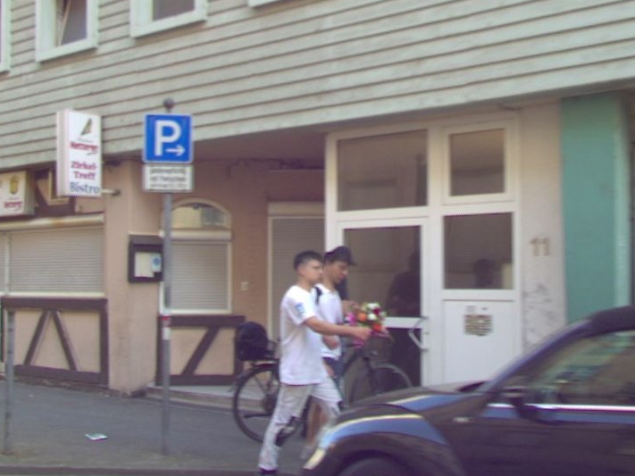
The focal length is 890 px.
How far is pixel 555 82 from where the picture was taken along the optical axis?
7278mm

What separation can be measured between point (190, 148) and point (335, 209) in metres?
2.08

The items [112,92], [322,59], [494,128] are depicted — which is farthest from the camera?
[112,92]

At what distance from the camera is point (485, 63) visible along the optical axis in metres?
7.67

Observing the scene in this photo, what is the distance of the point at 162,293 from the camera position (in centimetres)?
1127

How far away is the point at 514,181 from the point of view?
7.99 m

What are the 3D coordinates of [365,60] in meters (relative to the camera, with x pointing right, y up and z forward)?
(0.46, 1.63, 8.45)

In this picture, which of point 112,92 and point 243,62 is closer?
point 243,62

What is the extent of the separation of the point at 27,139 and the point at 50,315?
7.53ft

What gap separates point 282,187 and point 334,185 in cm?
226

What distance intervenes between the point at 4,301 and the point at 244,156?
14.0 feet

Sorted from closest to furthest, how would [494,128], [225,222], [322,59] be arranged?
1. [494,128]
2. [322,59]
3. [225,222]

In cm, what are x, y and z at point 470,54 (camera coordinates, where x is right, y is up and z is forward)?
(132, 154, 777)

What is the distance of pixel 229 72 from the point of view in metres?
9.59

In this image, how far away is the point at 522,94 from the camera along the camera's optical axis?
24.4 feet

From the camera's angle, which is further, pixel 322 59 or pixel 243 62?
pixel 243 62

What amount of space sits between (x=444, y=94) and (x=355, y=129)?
1377 mm

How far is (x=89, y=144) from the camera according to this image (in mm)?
10657

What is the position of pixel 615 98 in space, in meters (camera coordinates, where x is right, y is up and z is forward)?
(2.39, 1.09, 7.19)

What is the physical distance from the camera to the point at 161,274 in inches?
440

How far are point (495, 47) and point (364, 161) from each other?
6.26 ft

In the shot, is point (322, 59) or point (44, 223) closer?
point (322, 59)

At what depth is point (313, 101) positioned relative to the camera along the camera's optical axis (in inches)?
348
